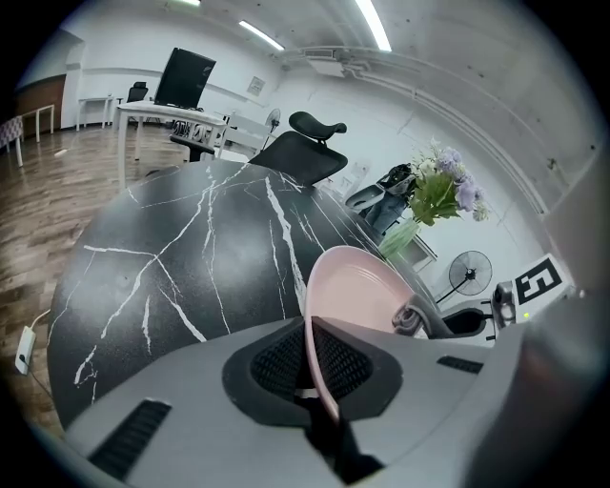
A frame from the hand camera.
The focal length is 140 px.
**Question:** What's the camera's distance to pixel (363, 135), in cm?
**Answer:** Approximately 240.7 cm

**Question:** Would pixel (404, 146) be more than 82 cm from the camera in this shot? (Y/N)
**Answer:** Y

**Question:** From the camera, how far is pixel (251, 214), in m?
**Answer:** Approximately 0.194 m

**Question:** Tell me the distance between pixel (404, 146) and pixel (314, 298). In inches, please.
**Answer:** Approximately 129.5 in

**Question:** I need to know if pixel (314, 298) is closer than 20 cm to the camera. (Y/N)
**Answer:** Y

